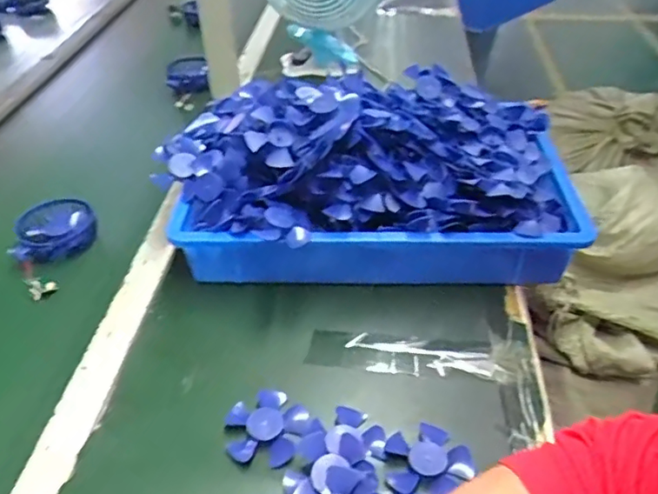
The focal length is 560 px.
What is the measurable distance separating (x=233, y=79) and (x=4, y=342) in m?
0.505

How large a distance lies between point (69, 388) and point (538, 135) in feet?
1.861

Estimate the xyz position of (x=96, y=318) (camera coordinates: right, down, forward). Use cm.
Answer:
(-24.8, 7.6, 59.9)

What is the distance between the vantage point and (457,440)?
1.577ft

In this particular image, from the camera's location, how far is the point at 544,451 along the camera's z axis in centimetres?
35.5

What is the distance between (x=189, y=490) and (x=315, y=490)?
0.102 m

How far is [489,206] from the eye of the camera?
54.8 cm

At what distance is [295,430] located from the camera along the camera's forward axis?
481mm

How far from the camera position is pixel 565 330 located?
0.781 m

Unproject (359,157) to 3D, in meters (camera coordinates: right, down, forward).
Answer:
(0.031, -0.091, 0.574)

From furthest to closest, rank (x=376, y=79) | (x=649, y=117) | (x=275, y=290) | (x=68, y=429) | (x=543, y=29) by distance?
(x=543, y=29) → (x=649, y=117) → (x=376, y=79) → (x=275, y=290) → (x=68, y=429)

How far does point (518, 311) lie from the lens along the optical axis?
23.05 inches

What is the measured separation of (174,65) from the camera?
0.974 m

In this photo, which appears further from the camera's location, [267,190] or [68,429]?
[267,190]

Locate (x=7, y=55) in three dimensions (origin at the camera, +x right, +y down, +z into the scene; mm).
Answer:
(-687, -409, 1201)

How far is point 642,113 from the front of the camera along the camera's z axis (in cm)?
115.9

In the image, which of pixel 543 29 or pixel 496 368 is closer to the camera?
pixel 496 368

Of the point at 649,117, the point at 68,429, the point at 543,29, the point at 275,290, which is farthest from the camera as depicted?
the point at 543,29

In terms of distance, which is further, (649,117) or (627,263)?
(649,117)

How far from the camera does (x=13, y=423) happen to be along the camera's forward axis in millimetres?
533

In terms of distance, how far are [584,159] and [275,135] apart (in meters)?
0.914

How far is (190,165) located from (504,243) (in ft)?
1.101

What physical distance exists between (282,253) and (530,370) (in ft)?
0.866
